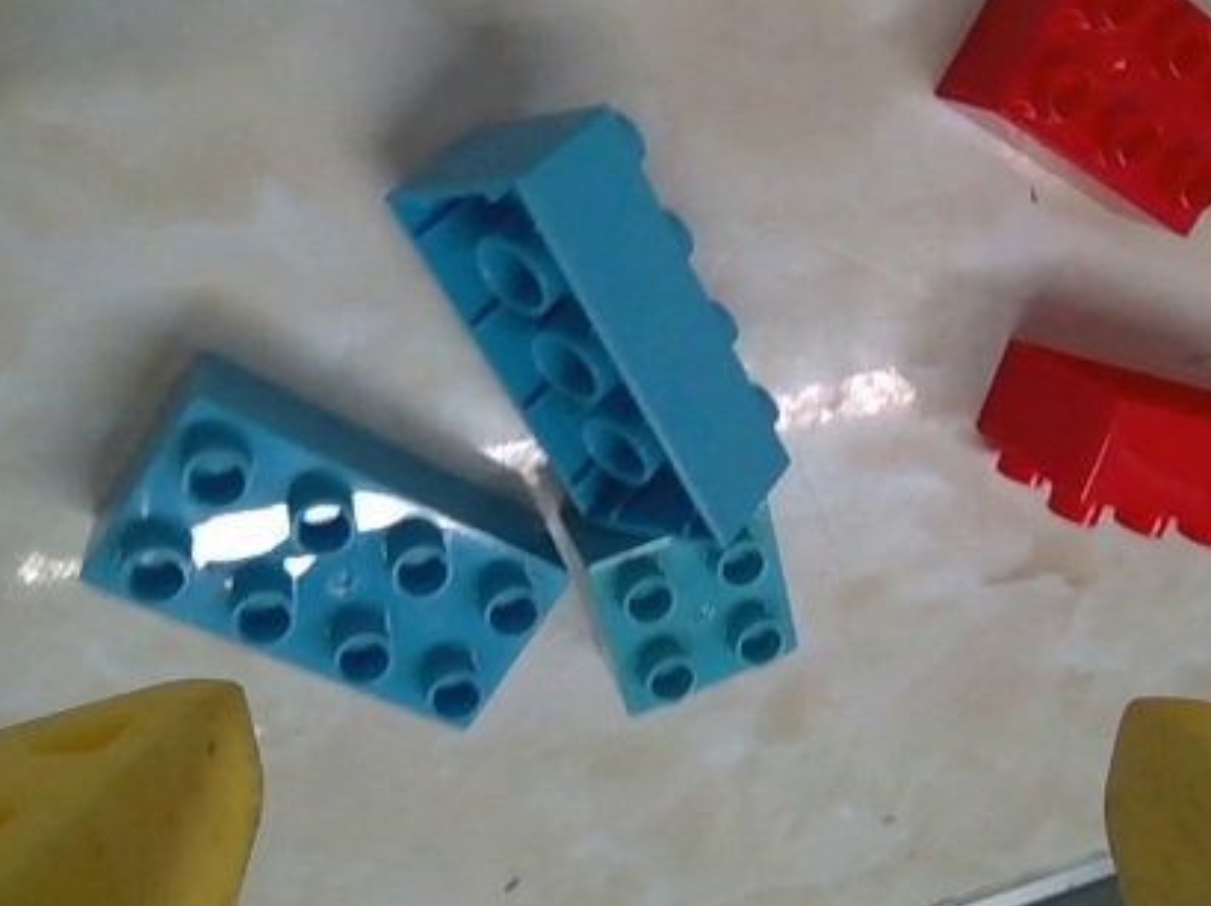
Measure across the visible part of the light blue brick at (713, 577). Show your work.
True size ≈ 3.1 cm
Edge pixels: (596, 616), (778, 556)
Apparent size = √((778 - 596)² + (616 - 556)²) = 192 px
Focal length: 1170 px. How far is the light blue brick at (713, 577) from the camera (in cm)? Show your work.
Depth = focal length · true size / apparent size = 1170 · 3.1 / 192 = 18.9 cm
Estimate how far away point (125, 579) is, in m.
0.15
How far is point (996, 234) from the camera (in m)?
0.21
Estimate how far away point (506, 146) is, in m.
0.16
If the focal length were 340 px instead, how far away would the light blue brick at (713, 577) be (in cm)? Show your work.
Depth = focal length · true size / apparent size = 340 · 3.1 / 192 = 5.5 cm
